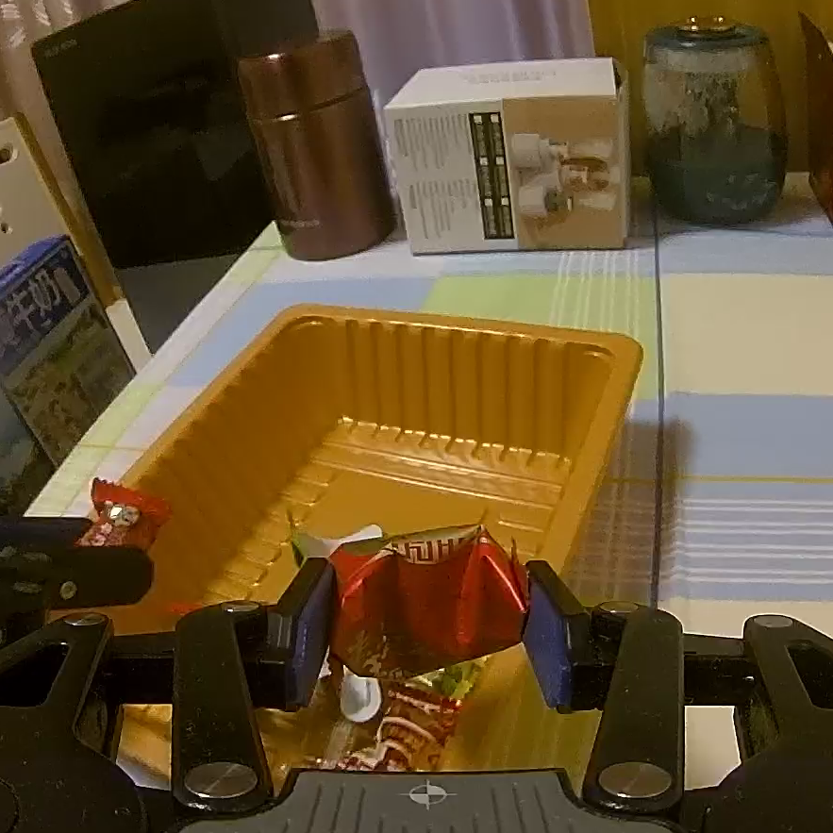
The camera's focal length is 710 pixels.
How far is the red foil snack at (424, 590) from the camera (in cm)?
13.9
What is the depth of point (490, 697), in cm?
20.4
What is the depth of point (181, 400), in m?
0.488
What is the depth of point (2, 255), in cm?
122.4
